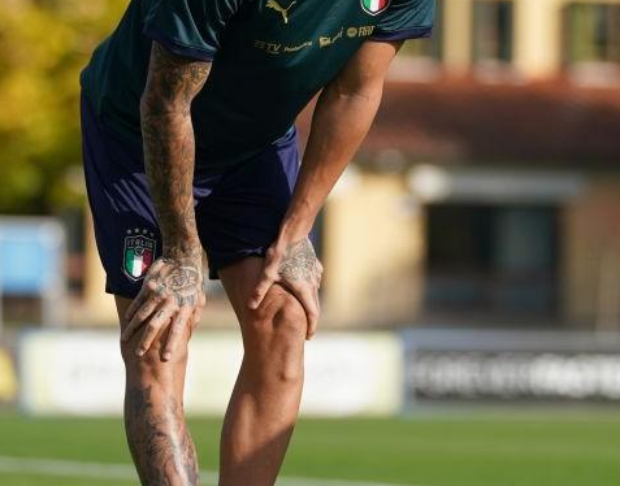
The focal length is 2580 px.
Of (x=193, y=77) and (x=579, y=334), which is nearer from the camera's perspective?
(x=193, y=77)

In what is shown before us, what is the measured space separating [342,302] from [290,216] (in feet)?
139

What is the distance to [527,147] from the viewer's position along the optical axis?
4939cm

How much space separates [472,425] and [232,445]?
57.5 ft

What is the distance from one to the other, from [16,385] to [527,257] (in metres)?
26.7

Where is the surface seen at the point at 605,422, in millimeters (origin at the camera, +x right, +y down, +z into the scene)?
(2882, 1757, 25316)

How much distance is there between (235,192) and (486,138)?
140ft

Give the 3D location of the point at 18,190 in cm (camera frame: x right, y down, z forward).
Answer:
(-496, -90, 4385)

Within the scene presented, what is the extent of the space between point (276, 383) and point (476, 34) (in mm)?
45554

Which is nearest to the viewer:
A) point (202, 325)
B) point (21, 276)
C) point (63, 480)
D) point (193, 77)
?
point (193, 77)

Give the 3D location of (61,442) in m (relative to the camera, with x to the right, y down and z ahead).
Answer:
(-1.87, 1.50, 19.47)

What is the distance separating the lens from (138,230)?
22.1ft

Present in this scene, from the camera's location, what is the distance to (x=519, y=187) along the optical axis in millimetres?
50071

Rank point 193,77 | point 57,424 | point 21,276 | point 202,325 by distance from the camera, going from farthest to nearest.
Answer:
point 202,325 → point 21,276 → point 57,424 → point 193,77

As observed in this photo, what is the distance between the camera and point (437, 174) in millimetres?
49440

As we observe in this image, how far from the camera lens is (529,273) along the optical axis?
51259mm

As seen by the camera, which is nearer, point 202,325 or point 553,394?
point 553,394

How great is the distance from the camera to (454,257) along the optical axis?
5082 cm

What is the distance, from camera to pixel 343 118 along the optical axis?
674 cm

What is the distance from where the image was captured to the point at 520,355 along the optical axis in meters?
27.1

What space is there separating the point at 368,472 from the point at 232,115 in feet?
28.3

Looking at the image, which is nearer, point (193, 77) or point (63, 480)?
point (193, 77)

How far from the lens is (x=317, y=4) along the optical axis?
6379mm
